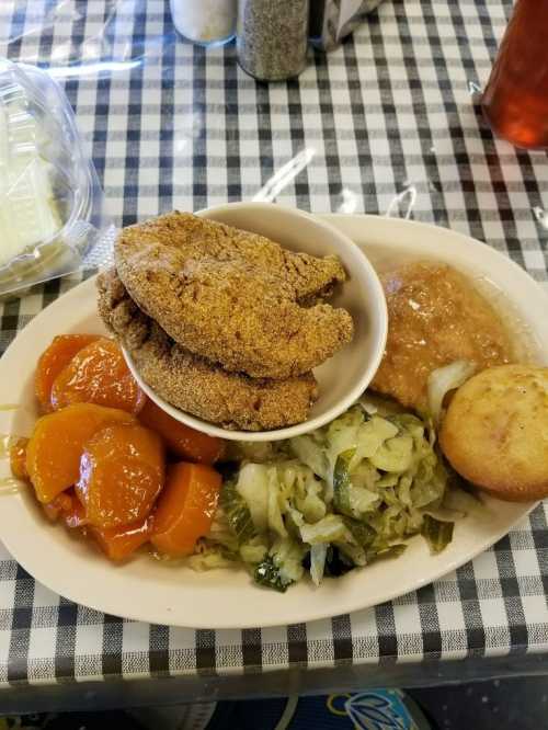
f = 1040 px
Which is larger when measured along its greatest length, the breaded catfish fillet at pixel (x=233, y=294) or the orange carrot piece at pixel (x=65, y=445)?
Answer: The breaded catfish fillet.
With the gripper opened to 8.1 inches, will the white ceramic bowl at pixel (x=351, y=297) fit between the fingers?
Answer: Yes.
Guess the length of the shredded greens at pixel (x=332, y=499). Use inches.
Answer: 5.3 inches.
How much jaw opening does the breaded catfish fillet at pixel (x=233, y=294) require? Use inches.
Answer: 2.4 inches.
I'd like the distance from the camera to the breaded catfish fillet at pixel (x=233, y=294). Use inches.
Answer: 18.9 inches.
